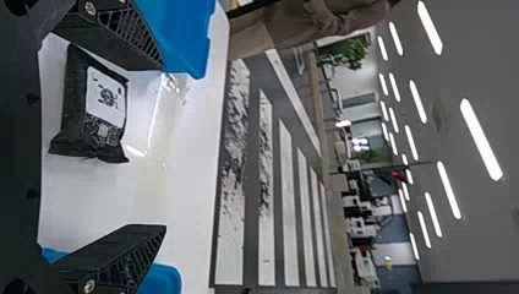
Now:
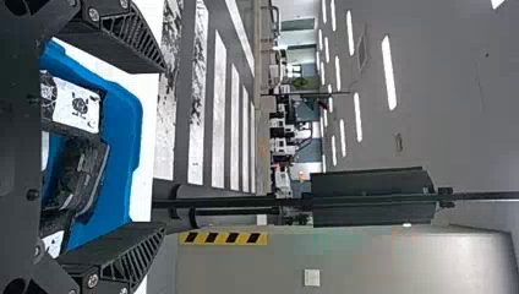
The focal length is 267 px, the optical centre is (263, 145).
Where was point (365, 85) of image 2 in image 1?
[449, 152]
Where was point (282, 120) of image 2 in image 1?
[355, 198]
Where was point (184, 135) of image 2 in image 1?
[253, 230]
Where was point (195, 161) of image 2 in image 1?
[265, 257]
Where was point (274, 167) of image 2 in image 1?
[354, 252]
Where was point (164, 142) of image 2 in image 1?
[233, 242]
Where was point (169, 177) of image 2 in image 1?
[238, 281]
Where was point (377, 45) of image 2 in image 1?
[455, 109]
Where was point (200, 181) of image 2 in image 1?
[272, 282]
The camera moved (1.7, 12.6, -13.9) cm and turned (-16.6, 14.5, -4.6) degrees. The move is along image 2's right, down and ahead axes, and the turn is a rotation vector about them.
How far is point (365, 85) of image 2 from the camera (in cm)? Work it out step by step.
Match in image 1: (449, 152)
Lens distortion: small
Without the rotation = (449, 152) rotated by (16.6, -14.5, 4.6) degrees = (367, 88)
Shift in y = 88 − 85 = 3 px, too small to triangulate
Depth by eye ≈ 615.5 cm
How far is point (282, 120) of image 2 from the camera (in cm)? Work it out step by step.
Match in image 1: (355, 198)
Lens distortion: small
Without the rotation = (355, 198) rotated by (16.6, -14.5, 4.6) degrees = (282, 123)
Shift in y = 123 − 120 = 3 px, too small to triangulate
Depth by eye ≈ 992.3 cm
